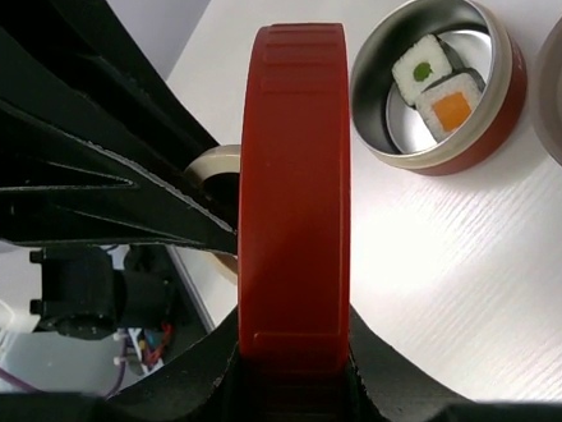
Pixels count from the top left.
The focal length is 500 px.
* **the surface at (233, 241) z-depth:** 146 mm
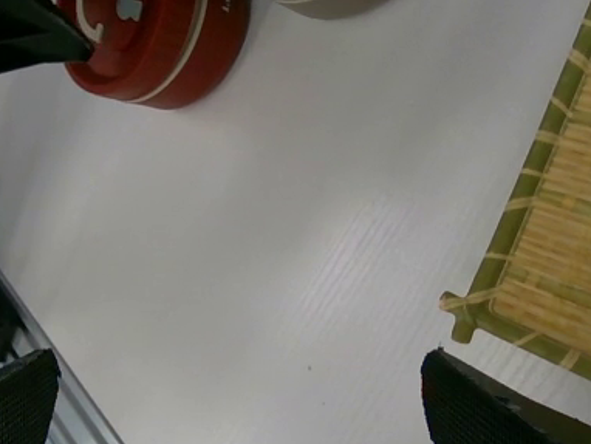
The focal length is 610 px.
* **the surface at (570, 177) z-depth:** 259 mm
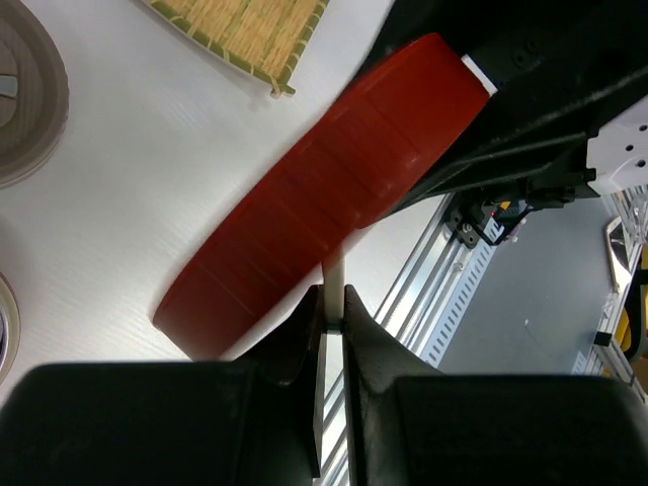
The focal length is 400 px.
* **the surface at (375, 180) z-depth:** 96 mm
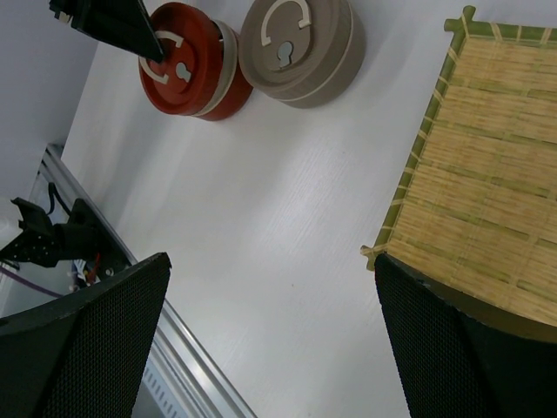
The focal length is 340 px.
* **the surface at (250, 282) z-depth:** 406 mm
